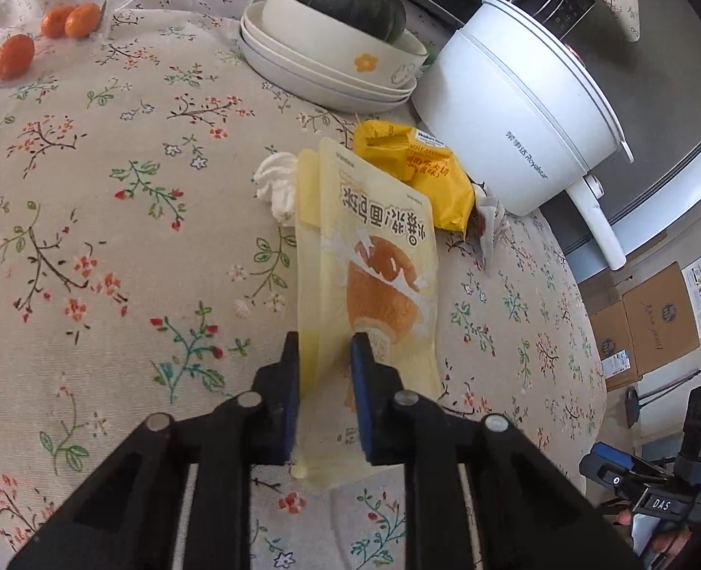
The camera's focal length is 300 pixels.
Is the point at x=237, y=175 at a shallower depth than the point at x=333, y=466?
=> No.
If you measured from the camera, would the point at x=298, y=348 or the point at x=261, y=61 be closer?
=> The point at x=298, y=348.
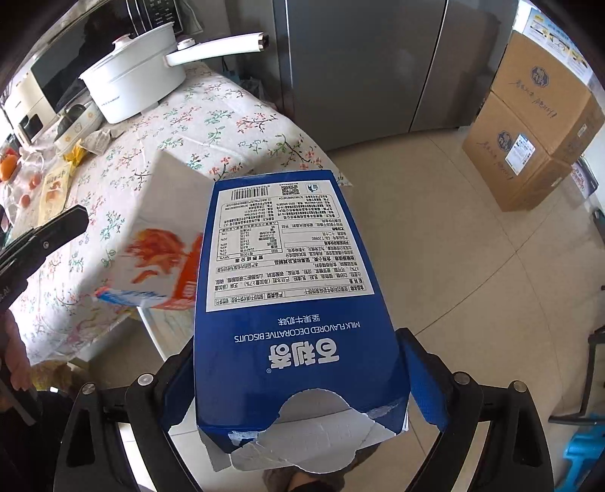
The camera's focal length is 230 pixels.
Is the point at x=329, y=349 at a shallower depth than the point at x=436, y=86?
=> Yes.
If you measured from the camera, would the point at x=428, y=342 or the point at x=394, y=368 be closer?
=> The point at x=394, y=368.
